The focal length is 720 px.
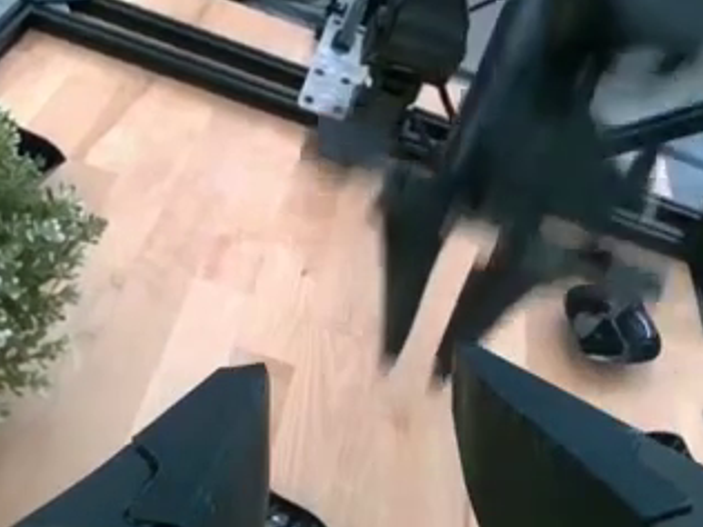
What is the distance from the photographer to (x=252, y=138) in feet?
2.243

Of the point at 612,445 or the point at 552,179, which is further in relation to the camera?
the point at 552,179

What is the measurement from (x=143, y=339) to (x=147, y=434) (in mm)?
450

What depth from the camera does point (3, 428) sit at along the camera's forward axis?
1.419ft

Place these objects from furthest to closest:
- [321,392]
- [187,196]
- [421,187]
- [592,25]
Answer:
[187,196], [321,392], [421,187], [592,25]

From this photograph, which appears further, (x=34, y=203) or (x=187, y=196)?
(x=187, y=196)

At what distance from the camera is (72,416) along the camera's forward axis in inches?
17.80

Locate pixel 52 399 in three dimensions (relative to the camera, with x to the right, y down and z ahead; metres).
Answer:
(-0.195, 0.089, 0.455)

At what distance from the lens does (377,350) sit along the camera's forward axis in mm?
569

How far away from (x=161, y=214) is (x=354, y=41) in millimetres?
335

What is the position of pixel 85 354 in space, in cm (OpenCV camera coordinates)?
(-18.3, 6.3, 48.3)

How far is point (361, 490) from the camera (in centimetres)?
48.7

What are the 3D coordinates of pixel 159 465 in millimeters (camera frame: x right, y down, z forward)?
(-19, 20, 69)

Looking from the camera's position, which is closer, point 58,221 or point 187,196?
point 58,221

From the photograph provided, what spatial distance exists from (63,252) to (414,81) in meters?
0.447

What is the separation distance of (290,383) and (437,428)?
0.114 metres

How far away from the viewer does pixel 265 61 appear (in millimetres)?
748

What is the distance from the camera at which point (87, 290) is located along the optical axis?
518mm

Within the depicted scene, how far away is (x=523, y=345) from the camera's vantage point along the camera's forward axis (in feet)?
2.043

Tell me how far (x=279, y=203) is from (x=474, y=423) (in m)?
0.552

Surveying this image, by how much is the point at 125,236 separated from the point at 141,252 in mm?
20

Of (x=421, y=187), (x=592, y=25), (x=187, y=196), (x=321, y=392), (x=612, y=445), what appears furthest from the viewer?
(x=187, y=196)

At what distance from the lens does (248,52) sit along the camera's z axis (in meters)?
0.749
